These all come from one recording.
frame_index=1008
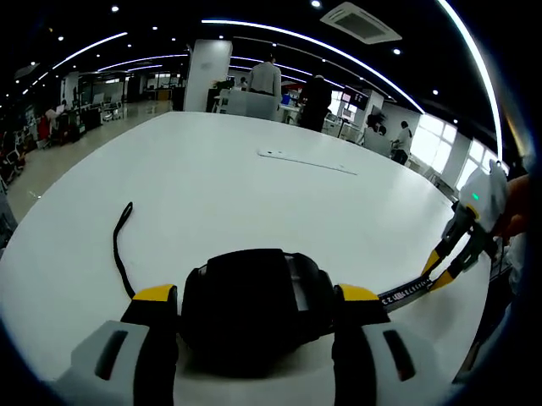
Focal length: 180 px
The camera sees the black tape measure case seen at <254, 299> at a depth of 61 mm.
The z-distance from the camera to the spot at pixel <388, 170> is 727 mm.
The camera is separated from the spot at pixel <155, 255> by 146 mm.
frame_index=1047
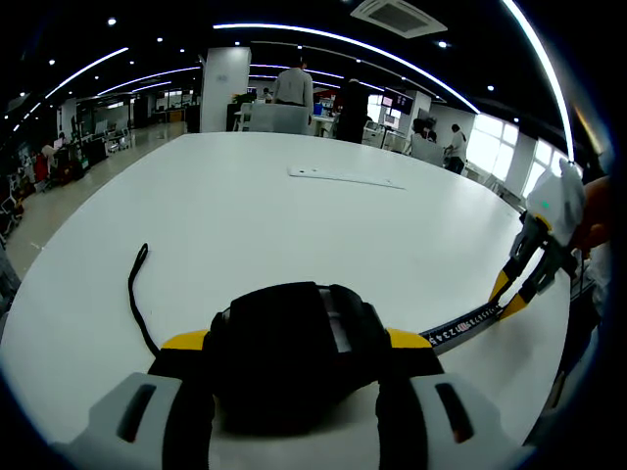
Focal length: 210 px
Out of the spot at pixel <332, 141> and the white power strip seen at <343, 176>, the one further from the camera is the spot at pixel <332, 141>.
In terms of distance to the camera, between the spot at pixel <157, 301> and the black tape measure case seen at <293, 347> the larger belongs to the spot at pixel <157, 301>.
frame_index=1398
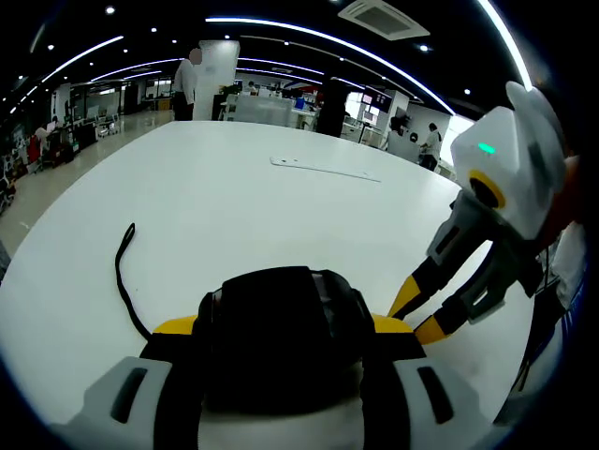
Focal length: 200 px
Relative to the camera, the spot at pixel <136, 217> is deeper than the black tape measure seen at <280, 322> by 123 mm.
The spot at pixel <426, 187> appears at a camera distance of 641 mm.
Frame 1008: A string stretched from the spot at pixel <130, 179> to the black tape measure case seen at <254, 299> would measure 285 mm.
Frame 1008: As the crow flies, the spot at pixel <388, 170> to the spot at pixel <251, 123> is 716 mm.
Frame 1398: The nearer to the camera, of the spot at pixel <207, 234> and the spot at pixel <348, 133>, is the spot at pixel <207, 234>.
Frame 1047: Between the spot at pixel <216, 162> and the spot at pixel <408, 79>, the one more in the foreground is the spot at pixel <216, 162>.
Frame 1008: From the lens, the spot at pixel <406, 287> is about 154 mm away.
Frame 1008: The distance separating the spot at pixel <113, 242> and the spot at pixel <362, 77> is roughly 6715 mm.
